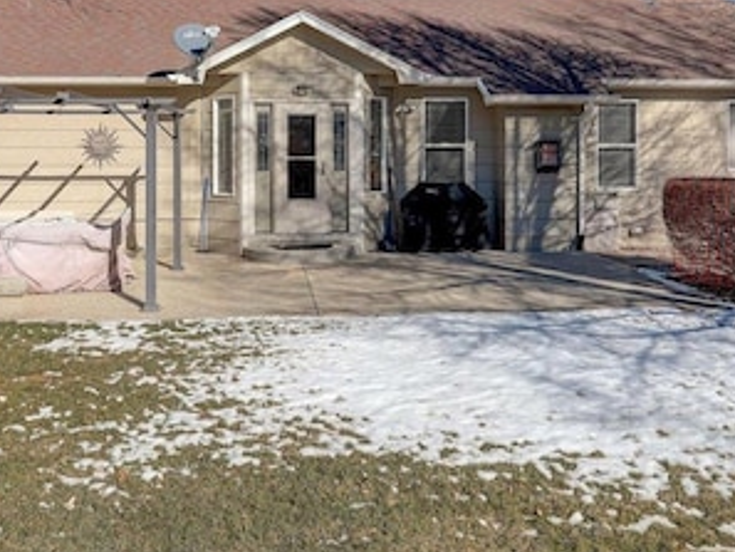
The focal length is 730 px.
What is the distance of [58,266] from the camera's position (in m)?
8.90

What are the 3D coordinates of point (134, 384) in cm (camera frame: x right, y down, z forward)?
(-178, 80, 563)

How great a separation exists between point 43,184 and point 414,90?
6.51 meters

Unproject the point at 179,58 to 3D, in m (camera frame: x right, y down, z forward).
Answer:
(-3.29, -3.81, 12.19)

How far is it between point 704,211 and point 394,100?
5304 millimetres

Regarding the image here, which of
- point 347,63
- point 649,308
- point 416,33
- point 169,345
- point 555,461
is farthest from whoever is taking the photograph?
point 416,33

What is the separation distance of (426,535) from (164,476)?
1483mm

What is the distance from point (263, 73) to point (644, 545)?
9.38m

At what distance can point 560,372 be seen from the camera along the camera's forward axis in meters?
6.07

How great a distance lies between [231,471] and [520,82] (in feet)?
32.8

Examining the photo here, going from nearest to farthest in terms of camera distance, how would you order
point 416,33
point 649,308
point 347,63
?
point 649,308
point 347,63
point 416,33

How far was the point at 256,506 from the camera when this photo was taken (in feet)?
12.5

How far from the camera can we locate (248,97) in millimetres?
11301

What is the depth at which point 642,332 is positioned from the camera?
7.30 metres

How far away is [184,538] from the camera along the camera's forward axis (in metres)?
3.49

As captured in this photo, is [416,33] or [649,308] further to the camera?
[416,33]

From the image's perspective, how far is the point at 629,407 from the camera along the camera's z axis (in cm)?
535

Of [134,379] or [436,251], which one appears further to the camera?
[436,251]

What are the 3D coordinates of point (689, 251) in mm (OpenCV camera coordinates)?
(4169, -382, 9888)

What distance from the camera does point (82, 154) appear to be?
38.7 ft

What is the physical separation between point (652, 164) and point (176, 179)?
8464 millimetres

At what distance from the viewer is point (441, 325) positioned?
7538 millimetres
